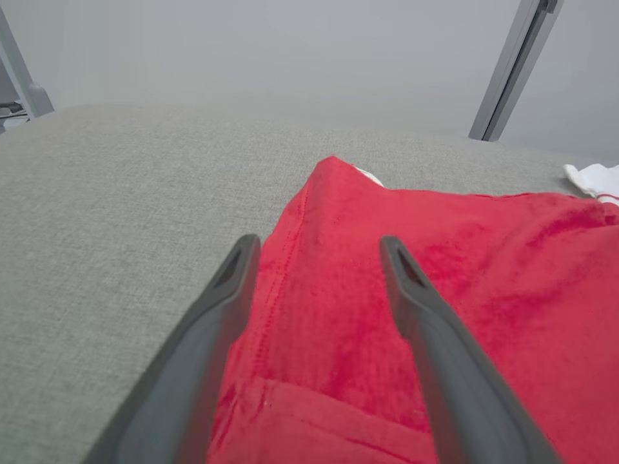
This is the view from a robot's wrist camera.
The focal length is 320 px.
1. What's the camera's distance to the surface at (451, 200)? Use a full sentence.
In camera coordinates, the surface at (451, 200) has a depth of 21.4 cm.
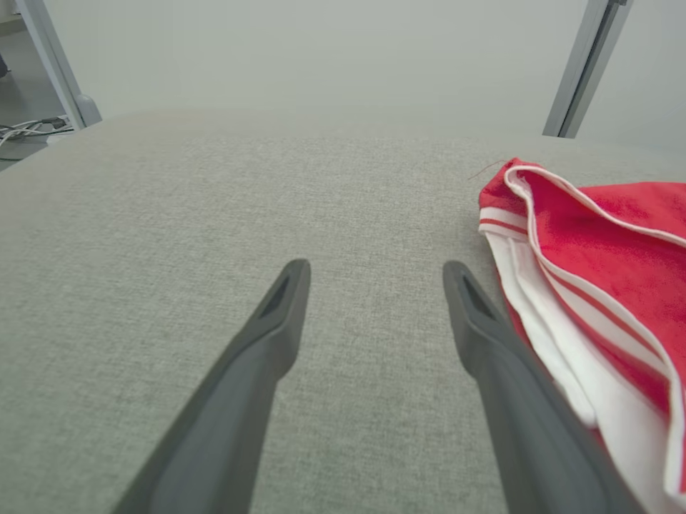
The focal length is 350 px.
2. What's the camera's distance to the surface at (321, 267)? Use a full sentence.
In camera coordinates, the surface at (321, 267) has a depth of 19.9 cm.
